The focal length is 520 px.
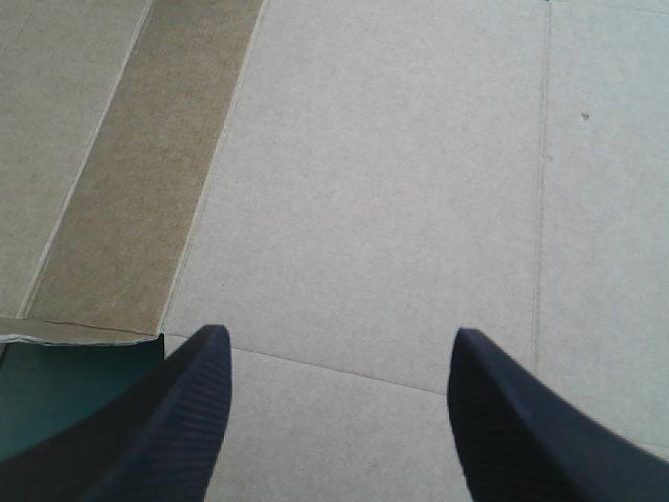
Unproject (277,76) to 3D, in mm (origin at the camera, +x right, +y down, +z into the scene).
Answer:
(-37, -113, 332)

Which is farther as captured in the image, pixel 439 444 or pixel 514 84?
pixel 514 84

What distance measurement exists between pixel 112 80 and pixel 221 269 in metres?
0.155

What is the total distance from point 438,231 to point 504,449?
0.209 m

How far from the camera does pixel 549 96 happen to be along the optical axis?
0.324 metres

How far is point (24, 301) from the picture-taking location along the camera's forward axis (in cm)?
28.5

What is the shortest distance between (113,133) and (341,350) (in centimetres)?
19.3

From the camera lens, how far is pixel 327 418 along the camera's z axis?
0.839 ft

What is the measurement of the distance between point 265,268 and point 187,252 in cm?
4.4

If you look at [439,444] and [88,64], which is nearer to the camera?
[439,444]

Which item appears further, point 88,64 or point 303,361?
point 88,64

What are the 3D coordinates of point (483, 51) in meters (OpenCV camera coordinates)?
(0.098, -0.131, 0.338)

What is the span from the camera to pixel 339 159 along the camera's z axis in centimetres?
30.9

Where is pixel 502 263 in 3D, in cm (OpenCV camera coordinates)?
(9.2, 0.7, 28.6)

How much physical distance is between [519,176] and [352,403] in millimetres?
162

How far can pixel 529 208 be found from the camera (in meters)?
0.298

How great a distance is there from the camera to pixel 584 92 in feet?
1.066

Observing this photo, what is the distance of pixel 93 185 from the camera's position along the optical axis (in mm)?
305

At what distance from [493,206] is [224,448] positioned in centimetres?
19.2

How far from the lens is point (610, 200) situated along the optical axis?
0.299 metres

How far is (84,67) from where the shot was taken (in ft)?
1.107
